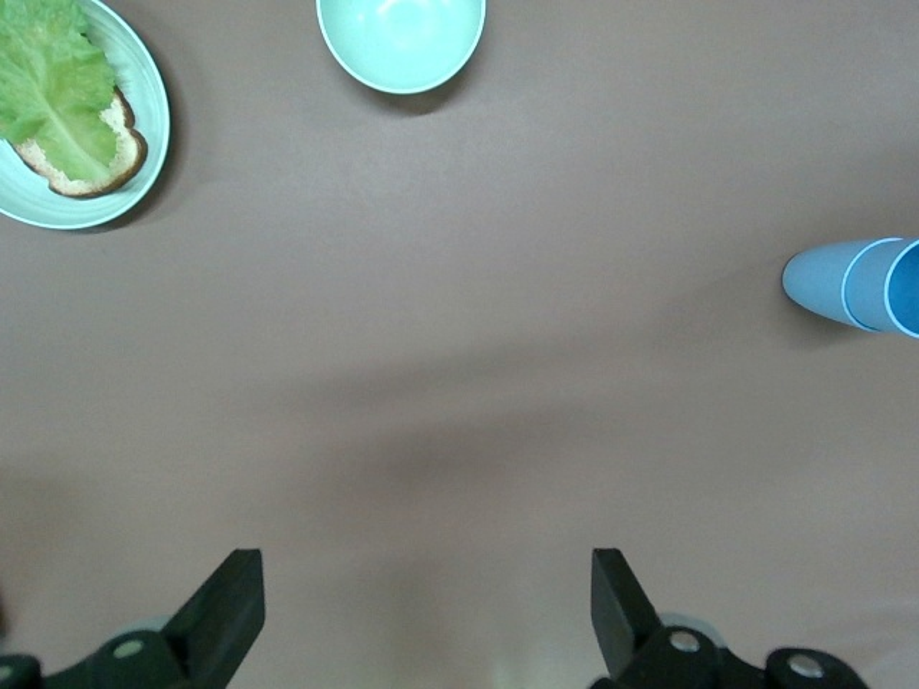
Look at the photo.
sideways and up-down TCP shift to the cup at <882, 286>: right by 32.9 centimetres; up by 8.8 centimetres
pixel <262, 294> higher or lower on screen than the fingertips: higher
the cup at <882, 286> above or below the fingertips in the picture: above
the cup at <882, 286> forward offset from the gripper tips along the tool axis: 26.5 centimetres
